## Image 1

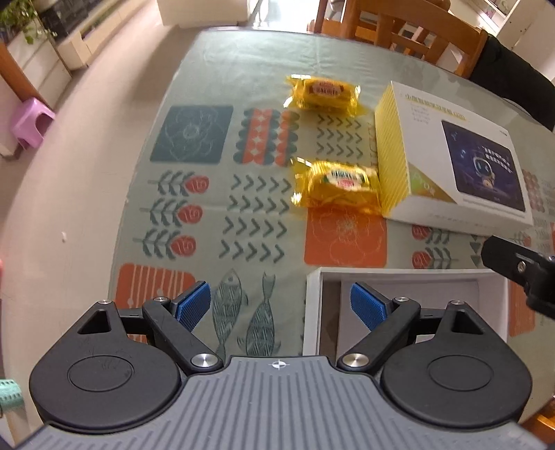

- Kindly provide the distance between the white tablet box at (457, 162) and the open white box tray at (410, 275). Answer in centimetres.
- 15.7 cm
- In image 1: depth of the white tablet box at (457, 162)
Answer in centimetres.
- 25.3 cm
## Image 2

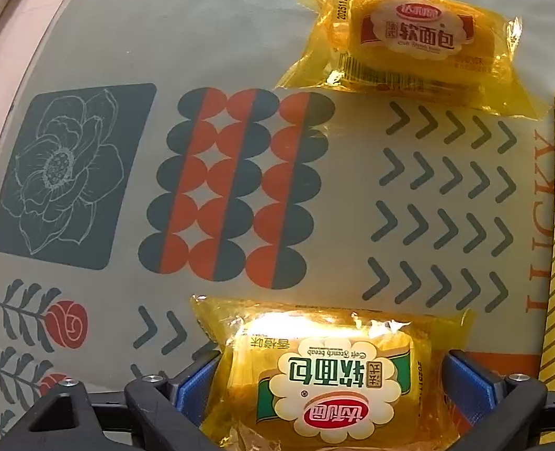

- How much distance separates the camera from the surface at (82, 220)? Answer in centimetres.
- 18.2 cm
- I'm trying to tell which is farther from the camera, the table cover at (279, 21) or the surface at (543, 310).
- the table cover at (279, 21)
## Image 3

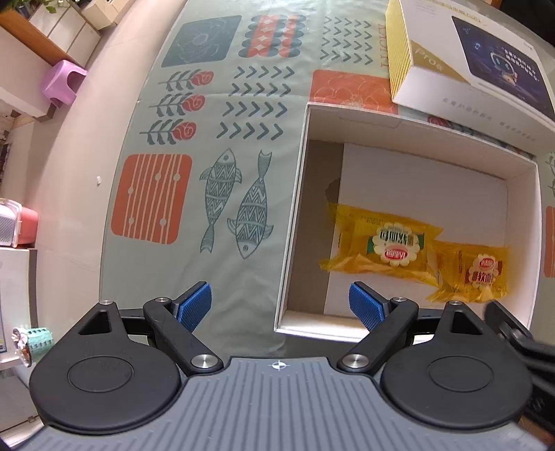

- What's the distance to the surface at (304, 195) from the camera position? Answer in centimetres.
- 23.8 cm
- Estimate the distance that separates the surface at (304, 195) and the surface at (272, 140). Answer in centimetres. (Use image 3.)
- 6.8 cm
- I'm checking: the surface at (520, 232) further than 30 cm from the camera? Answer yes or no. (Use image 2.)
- no
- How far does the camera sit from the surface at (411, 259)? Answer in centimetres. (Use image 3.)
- 18.2 cm
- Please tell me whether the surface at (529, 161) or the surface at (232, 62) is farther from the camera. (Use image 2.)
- the surface at (232, 62)
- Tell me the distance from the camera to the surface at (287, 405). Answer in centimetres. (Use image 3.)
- 4.5 cm
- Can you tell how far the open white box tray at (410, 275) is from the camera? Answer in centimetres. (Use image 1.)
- 22.0 cm
